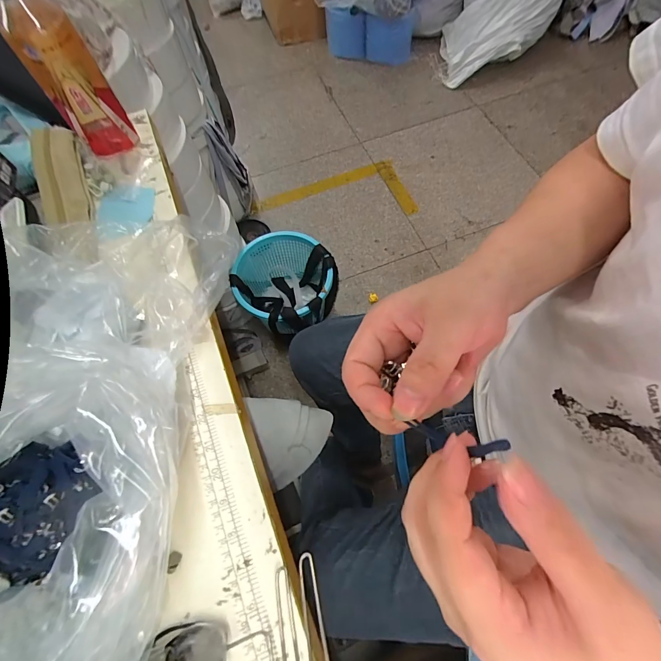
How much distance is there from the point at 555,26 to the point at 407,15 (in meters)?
0.706

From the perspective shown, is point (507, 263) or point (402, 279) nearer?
point (507, 263)

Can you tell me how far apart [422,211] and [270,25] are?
102.8 cm

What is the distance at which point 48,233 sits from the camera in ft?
1.000

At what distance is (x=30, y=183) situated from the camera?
42.1 cm

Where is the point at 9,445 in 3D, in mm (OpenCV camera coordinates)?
(-197, 71, 214)

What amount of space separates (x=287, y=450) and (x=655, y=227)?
44.3cm

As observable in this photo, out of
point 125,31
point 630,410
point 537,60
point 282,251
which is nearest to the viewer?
point 630,410

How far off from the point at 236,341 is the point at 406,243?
670mm

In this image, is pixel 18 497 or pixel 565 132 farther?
pixel 565 132

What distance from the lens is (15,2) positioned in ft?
1.060

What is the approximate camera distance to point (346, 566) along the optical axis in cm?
46.3

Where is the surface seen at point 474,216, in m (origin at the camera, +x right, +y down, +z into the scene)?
(0.515, -0.411, 1.249)

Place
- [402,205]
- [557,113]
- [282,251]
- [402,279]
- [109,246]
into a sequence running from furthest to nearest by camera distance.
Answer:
[557,113] → [402,205] → [402,279] → [282,251] → [109,246]

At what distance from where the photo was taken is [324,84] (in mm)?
1477

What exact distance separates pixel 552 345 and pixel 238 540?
316 millimetres

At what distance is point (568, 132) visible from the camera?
1.389 m

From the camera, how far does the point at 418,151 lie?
1.375 metres

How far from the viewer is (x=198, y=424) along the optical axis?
322 millimetres

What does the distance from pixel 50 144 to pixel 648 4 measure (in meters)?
2.423

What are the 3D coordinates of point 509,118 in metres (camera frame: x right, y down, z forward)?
(0.744, -0.884, 1.449)

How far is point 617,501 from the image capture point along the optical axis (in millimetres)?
235

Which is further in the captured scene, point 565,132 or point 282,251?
point 565,132
